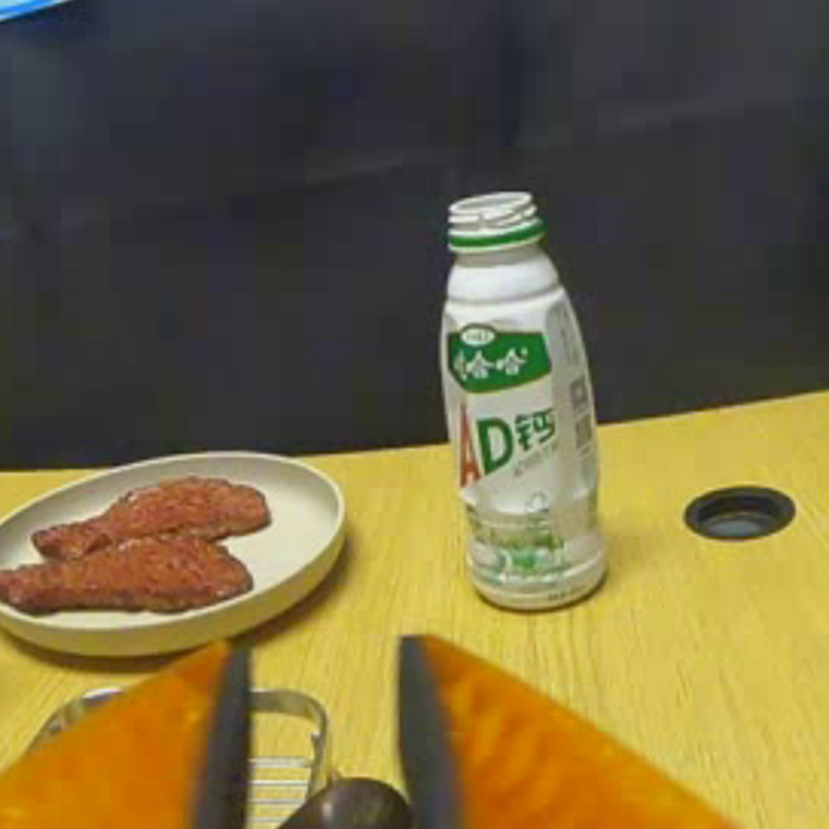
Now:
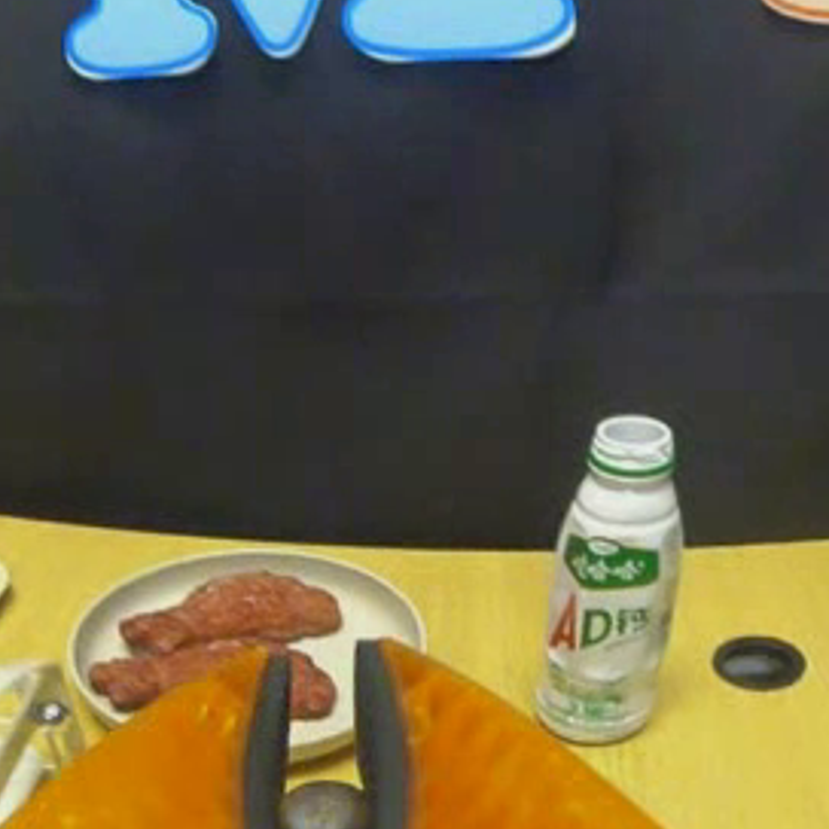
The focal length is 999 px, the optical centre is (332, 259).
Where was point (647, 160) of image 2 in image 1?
[530, 8]
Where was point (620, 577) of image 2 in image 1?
[505, 372]
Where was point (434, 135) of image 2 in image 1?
[312, 16]
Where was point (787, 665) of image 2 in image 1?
[777, 516]
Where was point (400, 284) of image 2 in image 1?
[305, 172]
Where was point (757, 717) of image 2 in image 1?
[739, 568]
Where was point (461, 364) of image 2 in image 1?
[382, 247]
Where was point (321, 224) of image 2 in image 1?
[218, 122]
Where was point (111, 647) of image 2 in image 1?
[21, 555]
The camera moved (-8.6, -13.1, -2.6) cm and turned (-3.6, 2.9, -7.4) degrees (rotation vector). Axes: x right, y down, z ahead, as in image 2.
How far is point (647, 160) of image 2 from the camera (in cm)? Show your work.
Same point in image 1: (530, 8)
Lens distortion: too large to triangulate
Depth by eye ~ 62.9 cm
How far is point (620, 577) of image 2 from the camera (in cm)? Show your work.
Same point in image 1: (505, 372)
Lens distortion: too large to triangulate
Depth by eye ~ 41.4 cm
